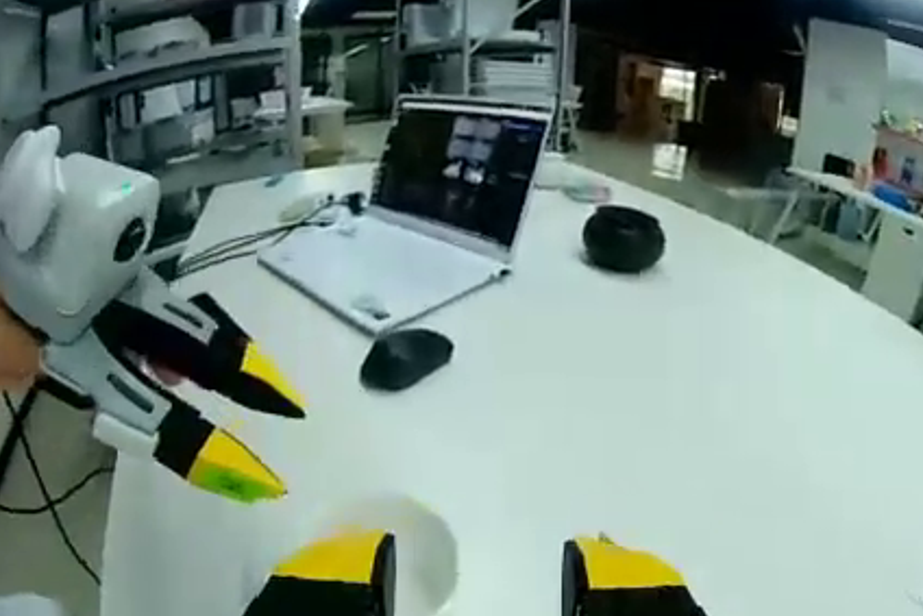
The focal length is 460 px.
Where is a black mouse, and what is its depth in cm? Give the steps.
Position in the image: (401, 358)
Edge pixels: (363, 378), (444, 337)
Size in the image = √((444 − 363)² + (378 − 337)²) = 91 px
Real size ≈ 9.3 cm
Distance = focal length × real size ÷ size in the image = 460 × 9.3 ÷ 91 = 47.0 cm
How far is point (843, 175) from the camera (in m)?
3.506
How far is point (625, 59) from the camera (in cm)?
495.9
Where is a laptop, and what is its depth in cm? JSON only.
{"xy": [434, 233], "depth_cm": 72.8}
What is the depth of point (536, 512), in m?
0.318
